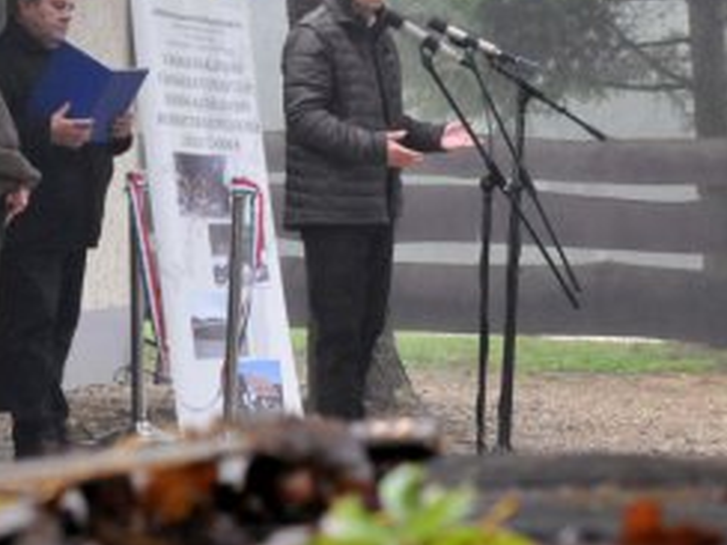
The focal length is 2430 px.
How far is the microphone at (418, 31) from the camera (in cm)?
745.7
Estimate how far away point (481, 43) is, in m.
7.234
